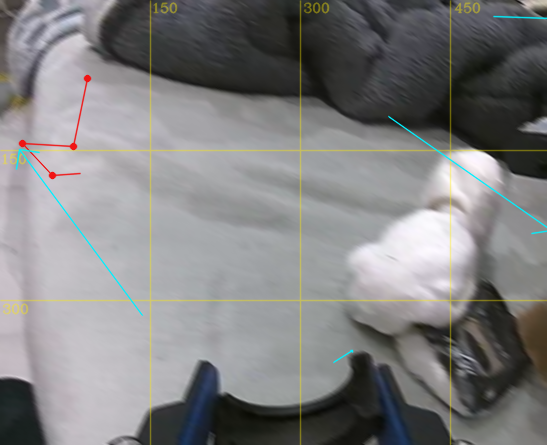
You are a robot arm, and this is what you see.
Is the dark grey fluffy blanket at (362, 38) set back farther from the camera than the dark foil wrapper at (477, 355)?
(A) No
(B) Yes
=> B
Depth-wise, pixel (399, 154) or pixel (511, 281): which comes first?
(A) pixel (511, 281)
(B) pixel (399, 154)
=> A
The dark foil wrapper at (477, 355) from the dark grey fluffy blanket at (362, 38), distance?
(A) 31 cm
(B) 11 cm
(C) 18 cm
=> A
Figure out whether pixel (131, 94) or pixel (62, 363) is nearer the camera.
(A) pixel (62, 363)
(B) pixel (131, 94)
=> A
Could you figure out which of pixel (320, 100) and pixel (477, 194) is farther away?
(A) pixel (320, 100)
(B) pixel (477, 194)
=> A
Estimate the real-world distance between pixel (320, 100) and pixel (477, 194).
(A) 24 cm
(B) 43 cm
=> A
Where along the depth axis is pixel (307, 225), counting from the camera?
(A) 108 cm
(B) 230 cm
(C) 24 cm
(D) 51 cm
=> C
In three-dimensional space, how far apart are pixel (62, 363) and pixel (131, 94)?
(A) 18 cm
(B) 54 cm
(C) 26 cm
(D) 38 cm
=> C
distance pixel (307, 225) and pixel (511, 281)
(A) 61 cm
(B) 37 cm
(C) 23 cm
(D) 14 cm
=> D
